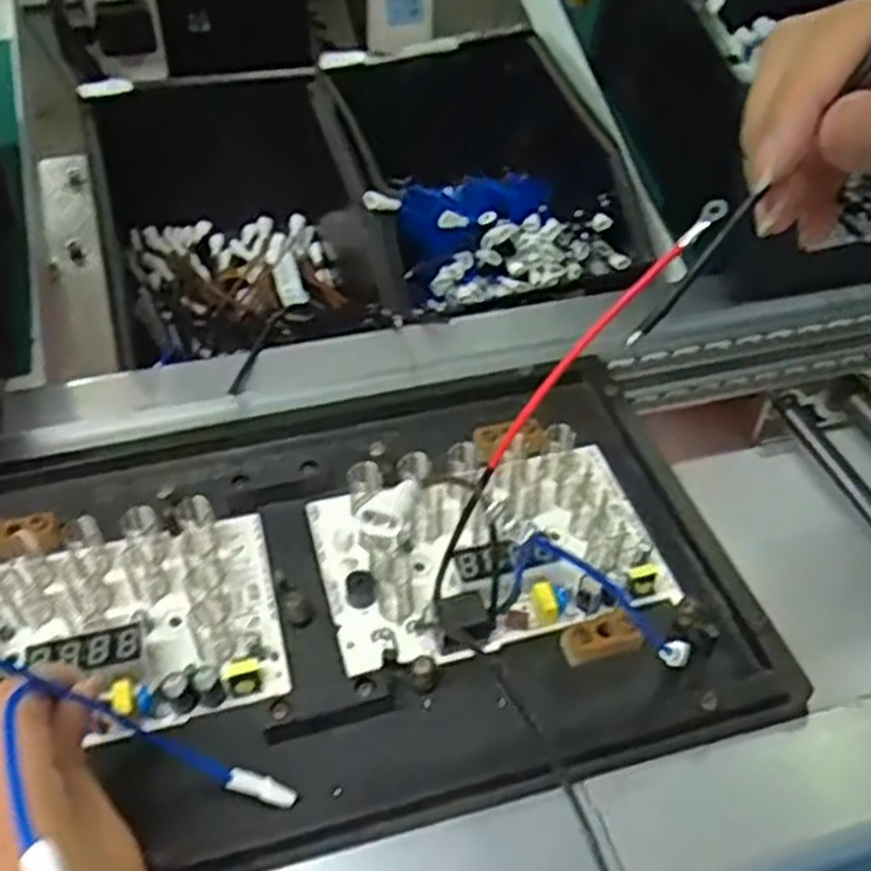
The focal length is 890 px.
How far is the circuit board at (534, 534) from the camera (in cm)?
36.3
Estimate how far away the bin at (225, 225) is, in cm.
55.9
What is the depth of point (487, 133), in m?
0.536
